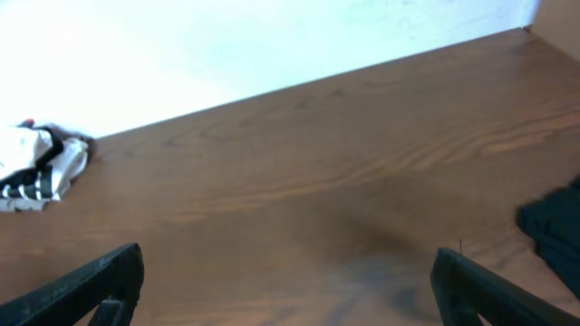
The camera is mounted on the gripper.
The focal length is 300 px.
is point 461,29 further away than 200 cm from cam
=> No
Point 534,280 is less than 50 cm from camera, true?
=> Yes
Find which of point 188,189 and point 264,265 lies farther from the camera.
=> Looks like point 188,189.
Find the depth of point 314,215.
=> Approximately 47.8 cm.
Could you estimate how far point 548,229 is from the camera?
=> Close to 35.6 cm.
